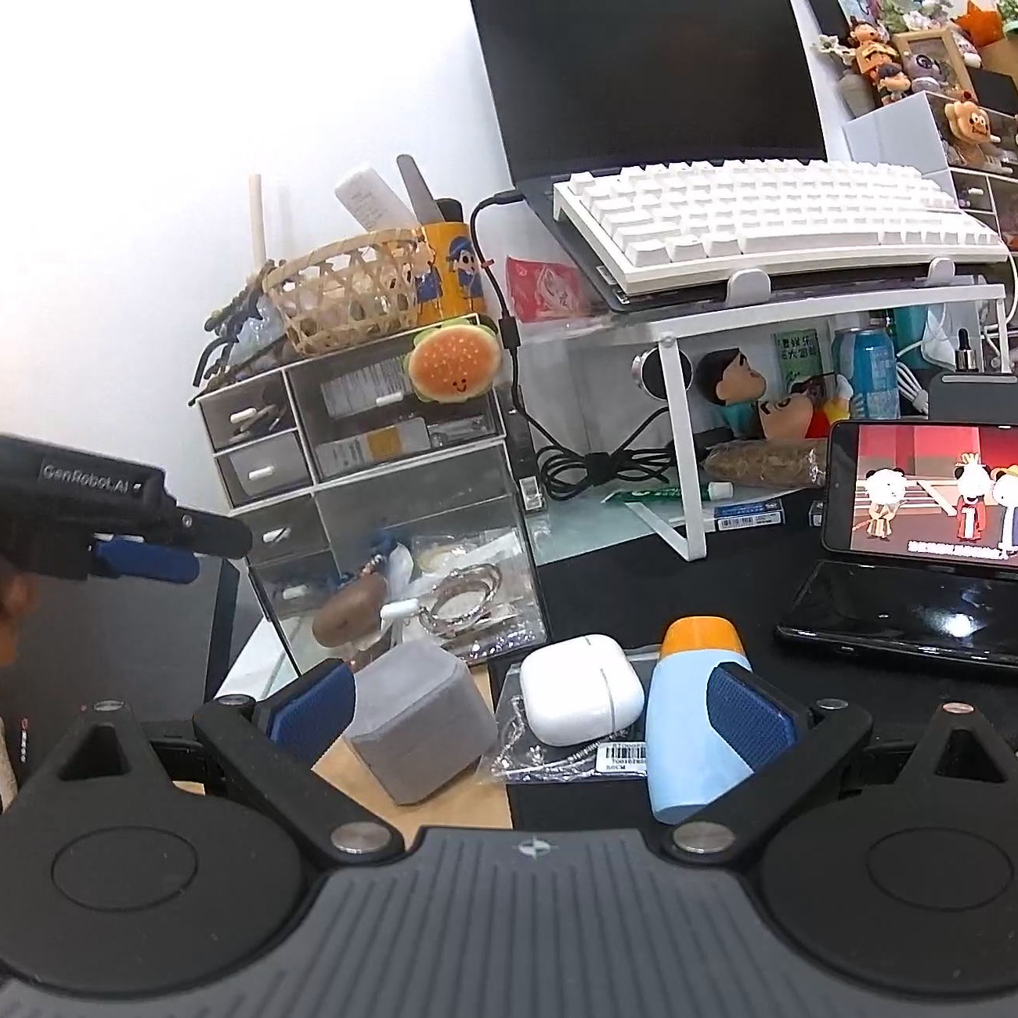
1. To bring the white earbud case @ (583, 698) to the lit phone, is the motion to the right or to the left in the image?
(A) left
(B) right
B
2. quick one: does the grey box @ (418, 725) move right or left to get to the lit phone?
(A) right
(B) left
A
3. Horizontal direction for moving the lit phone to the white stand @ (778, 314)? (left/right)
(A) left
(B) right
A
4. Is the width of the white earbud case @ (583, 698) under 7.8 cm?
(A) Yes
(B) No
A
